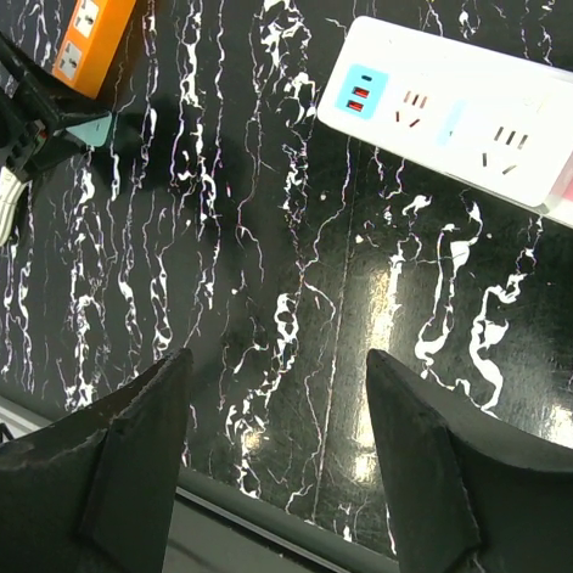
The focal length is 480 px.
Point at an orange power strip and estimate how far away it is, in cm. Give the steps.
Pixel: (99, 23)
Endpoints: (67, 31), (116, 50)
Apparent size = sqrt((116 - 67)^2 + (50 - 31)^2) = 53 px
True size ≈ 5.7 cm
Distance = focal length * true size / apparent size = 480 * 5.7 / 53 = 51.6 cm
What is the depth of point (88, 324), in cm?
58.6
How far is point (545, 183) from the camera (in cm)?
23.5
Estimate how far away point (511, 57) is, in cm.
29.4
